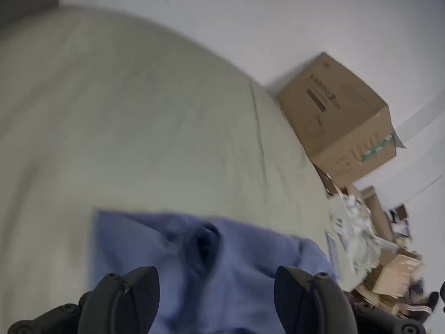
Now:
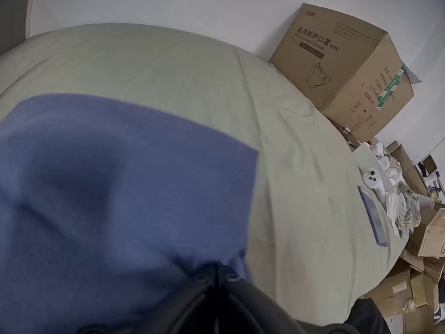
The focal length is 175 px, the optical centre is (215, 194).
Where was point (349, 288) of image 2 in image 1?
hidden
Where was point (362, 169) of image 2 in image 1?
[332, 215]
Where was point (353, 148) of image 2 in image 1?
[329, 195]
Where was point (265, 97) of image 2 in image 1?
[271, 148]
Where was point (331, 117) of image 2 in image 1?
[317, 165]
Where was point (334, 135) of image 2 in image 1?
[315, 186]
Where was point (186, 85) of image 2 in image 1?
[222, 135]
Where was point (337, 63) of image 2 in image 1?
[335, 120]
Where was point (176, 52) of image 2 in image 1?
[210, 88]
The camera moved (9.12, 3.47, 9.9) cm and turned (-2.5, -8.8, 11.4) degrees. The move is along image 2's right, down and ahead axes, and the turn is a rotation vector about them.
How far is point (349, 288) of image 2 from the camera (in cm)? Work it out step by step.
Match in image 1: hidden, so can't triangulate
Depth by eye ~ 17.1 cm
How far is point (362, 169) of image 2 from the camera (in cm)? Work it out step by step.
Match in image 1: (332, 215)
Lens distortion: too large to triangulate
Depth by eye ~ 45.2 cm
